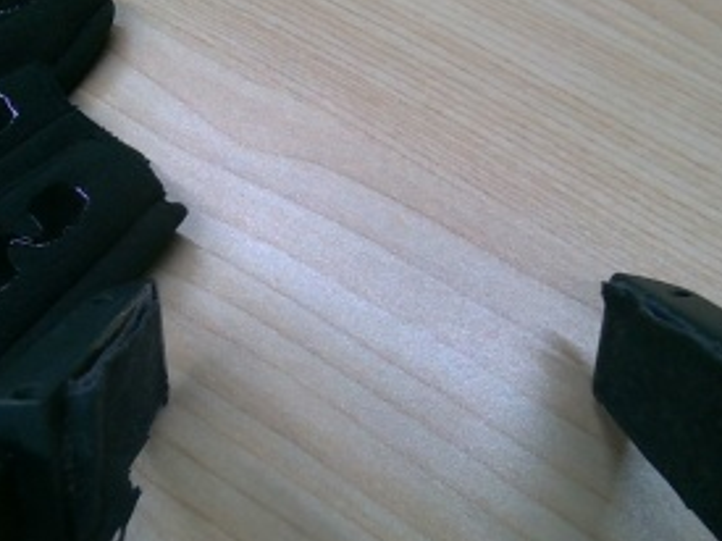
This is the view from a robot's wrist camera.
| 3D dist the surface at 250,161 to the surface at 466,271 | 53 millimetres |
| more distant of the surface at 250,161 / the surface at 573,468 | the surface at 250,161 |
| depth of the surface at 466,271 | 117 millimetres |
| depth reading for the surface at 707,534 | 99 millimetres |
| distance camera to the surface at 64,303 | 100 millimetres |
